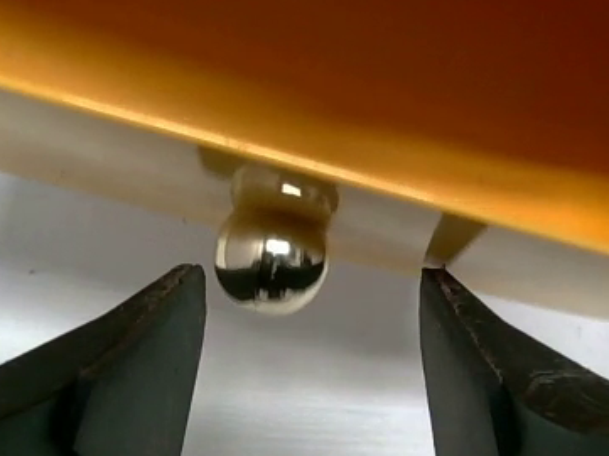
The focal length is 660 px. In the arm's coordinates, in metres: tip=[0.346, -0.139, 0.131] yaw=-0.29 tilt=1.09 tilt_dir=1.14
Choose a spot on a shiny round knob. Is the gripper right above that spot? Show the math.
Shiny round knob: at (270, 262)
Spot straight below the gripper: (309, 281)
Offset right in the image ≈ -0.012 m
Offset up in the image ≈ 0.002 m
Image right, in the arm's axes = (cos(yaw), sin(yaw)) = (cos(-0.29), sin(-0.29)) = (0.958, -0.286)
Image up, in the arm's axes = (-sin(yaw), cos(yaw)) = (0.286, 0.958)
Move = offset right × image right + offset up × image up = -0.012 × (0.958, -0.286) + 0.002 × (0.286, 0.958) = (-0.011, 0.005) m
Target = tip + move = (0.346, -0.139) + (-0.011, 0.005) = (0.335, -0.134) m
Distance to move = √((-0.011)² + 0.005²) = 0.012 m
Lined up (within 0.02 m)? 0.012 < 0.02, so yes
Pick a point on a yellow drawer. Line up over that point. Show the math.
Yellow drawer: at (312, 17)
Spot straight below the gripper: (309, 281)
Offset right in the image ≈ 0.005 m
Offset up in the image ≈ 0.075 m
Image right, in the arm's axes = (cos(yaw), sin(yaw)) = (cos(-0.29), sin(-0.29)) = (0.958, -0.286)
Image up, in the arm's axes = (-sin(yaw), cos(yaw)) = (0.286, 0.958)
Move = offset right × image right + offset up × image up = 0.005 × (0.958, -0.286) + 0.075 × (0.286, 0.958) = (0.026, 0.070) m
Target = tip + move = (0.346, -0.139) + (0.026, 0.070) = (0.372, -0.069) m
Distance to move = √(0.026² + 0.070²) = 0.075 m
Already lined up (within 0.02 m)? 0.075 ≥ 0.02, so no
